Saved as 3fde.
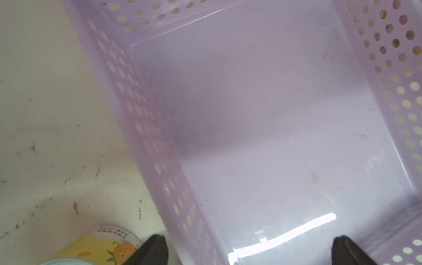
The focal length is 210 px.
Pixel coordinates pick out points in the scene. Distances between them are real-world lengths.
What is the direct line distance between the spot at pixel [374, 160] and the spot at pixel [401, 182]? 1.7 inches.
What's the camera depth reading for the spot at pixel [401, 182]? 8.6 inches.
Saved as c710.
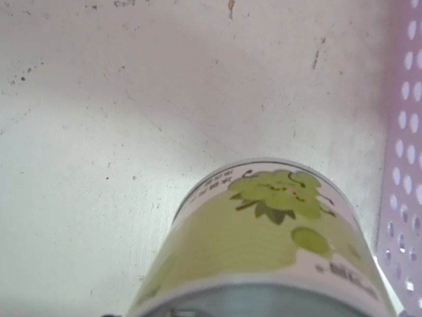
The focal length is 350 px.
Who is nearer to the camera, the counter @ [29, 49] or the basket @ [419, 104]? The basket.
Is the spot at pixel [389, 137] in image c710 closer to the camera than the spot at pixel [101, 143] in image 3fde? Yep.
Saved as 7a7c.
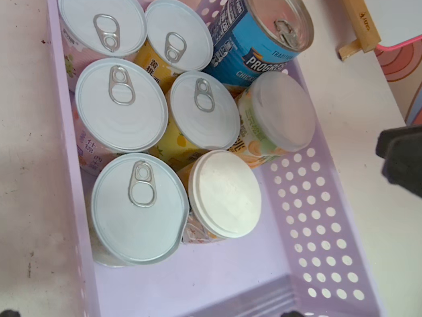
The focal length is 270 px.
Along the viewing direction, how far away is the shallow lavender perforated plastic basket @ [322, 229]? 12.1 inches.
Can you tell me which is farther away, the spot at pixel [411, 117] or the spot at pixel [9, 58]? The spot at pixel [411, 117].
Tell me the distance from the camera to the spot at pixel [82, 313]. 7.3 inches.
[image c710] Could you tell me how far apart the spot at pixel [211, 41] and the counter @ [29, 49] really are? 4.1 inches.
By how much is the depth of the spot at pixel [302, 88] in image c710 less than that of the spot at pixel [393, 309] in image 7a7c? 9.0 inches.
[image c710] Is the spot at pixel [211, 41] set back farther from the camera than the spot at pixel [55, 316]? Nope.
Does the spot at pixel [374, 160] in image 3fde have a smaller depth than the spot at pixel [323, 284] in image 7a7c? Yep.
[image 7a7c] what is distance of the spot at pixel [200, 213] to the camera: 8.0 inches.
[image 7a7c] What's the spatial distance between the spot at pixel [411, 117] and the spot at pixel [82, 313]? 30.8 inches.
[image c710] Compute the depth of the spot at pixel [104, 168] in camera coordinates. 8.8 inches.
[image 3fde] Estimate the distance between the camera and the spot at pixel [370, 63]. 8.3 inches.
